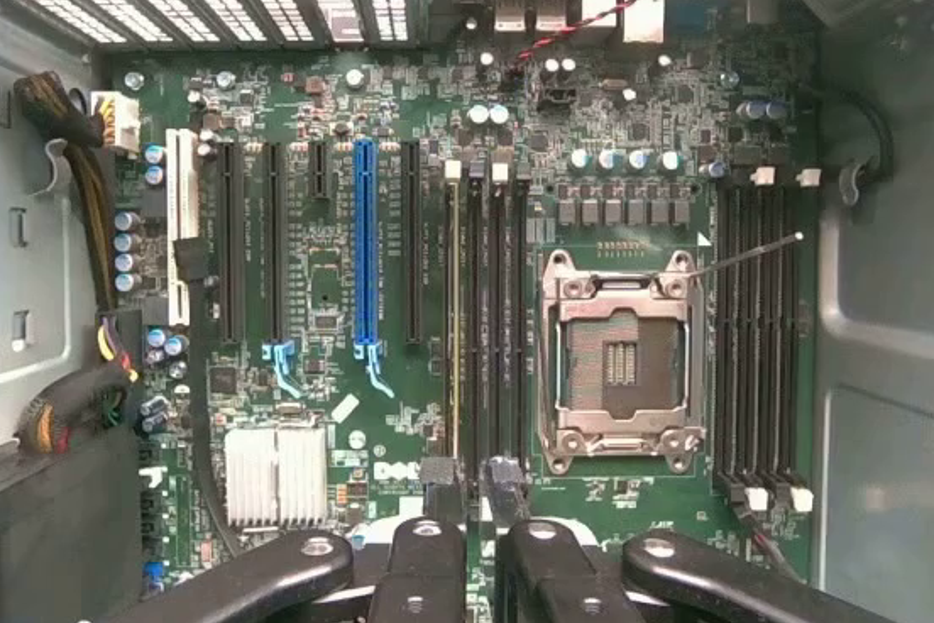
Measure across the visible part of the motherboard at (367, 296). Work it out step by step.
Real size ~ 32.5 cm
Opposite edges: (124, 303), (814, 285)
Apparent size = sqrt((814 - 124)**2 + (303 - 285)**2) = 690 px
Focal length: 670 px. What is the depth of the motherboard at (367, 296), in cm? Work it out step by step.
Depth = focal length * real size / apparent size = 670 * 32.5 / 690 = 31.6 cm
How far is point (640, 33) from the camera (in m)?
0.278
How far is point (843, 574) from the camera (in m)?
0.297
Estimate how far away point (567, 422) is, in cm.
30.7
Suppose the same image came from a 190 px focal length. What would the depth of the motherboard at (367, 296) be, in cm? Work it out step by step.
Depth = focal length * real size / apparent size = 190 * 32.5 / 690 = 8.9 cm
